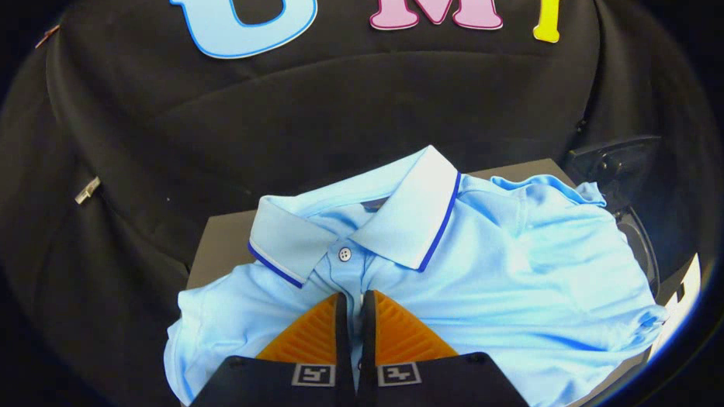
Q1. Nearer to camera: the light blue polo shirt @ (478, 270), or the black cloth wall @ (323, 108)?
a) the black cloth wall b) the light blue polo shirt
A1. b

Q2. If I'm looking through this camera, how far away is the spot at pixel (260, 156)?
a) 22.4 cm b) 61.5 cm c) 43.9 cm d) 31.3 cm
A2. b

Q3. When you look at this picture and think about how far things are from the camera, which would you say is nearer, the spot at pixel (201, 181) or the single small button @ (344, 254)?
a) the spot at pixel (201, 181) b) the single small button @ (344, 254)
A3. b

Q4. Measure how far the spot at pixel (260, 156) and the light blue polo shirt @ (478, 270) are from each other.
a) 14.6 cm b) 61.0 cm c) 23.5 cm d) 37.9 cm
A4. b

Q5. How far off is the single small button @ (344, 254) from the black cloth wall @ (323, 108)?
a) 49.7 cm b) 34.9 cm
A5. a

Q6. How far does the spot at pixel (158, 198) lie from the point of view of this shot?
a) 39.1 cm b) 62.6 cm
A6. b

